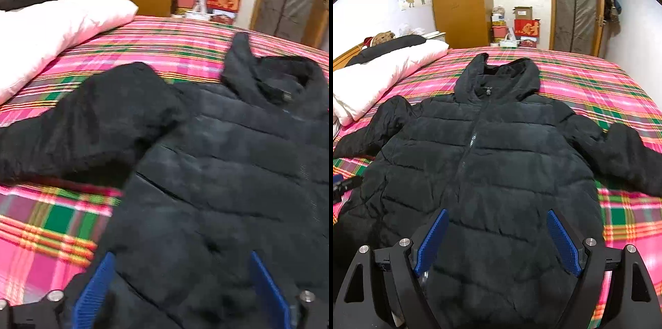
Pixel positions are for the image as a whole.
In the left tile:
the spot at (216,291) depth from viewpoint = 13.8 cm
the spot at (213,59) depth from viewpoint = 54.2 cm
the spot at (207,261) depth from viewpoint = 15.3 cm
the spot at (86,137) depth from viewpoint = 21.2 cm
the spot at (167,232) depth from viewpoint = 16.8 cm
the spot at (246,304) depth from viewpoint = 13.0 cm
